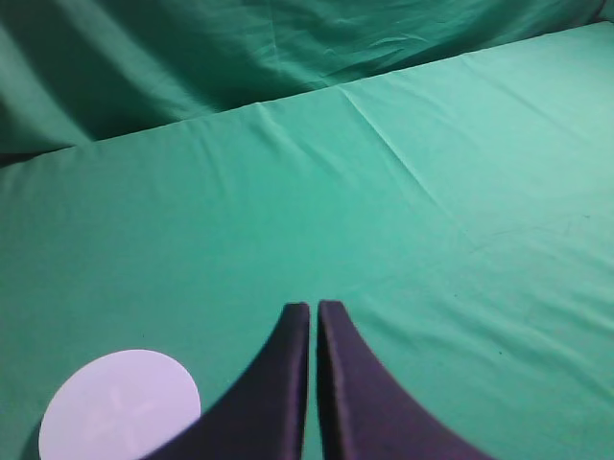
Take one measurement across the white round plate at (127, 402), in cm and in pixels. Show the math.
Actual size ≈ 11.8 cm
Opposite edges: (49, 404), (200, 404)
Size in the image = 200 − 49 = 151 px
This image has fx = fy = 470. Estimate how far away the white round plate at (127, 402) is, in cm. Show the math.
Depth = focal length × actual size ÷ size in the image = 470 × 11.8 ÷ 151 = 36.7 cm
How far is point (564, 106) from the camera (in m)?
0.673
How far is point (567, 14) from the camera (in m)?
0.852
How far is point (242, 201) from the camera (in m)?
0.564
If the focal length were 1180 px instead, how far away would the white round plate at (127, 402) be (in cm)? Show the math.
Depth = focal length × actual size ÷ size in the image = 1180 × 11.8 ÷ 151 = 92.2 cm
